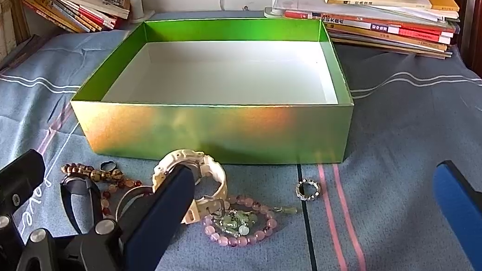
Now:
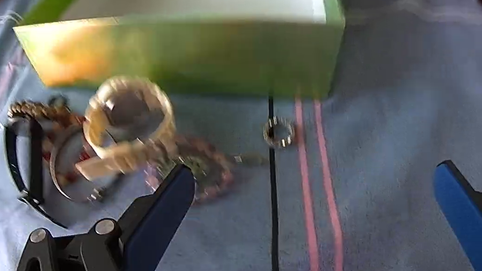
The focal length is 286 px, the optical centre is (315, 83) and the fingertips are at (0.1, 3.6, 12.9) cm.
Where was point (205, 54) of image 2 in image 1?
[242, 131]
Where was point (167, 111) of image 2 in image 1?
[219, 176]
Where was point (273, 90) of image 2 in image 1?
[299, 157]
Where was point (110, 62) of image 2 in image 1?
[162, 136]
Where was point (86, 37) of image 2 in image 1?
[139, 116]
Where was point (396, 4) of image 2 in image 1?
[392, 75]
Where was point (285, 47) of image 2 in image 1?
[306, 124]
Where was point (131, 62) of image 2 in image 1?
[181, 137]
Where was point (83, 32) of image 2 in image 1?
[137, 112]
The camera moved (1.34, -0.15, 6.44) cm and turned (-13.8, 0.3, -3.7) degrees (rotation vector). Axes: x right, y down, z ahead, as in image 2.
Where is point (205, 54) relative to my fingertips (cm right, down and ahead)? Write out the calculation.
Match in image 1: (242, 131)
Lens distortion: too large to triangulate
Estimated depth: about 17.6 cm
Right of the camera: about -7.1 cm
Down from the camera: about -1.9 cm
Offset = (right, down, depth) - fingertips = (-7.1, -1.9, 17.6) - (0.1, 3.6, 12.9) = (-7.2, -5.5, 4.7) cm
If I closed now, would that point be between the fingertips? no
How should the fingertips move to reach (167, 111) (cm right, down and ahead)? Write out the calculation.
Match in image 1: (219, 176)
Lens distortion: too large to triangulate
Estimated depth: about 16.6 cm
Right of the camera: about -9.5 cm
Down from the camera: about 1.8 cm
Offset = (right, down, depth) - fingertips = (-9.5, 1.8, 16.6) - (0.1, 3.6, 12.9) = (-9.6, -1.8, 3.7) cm
If I closed now, would that point be between the fingertips? no
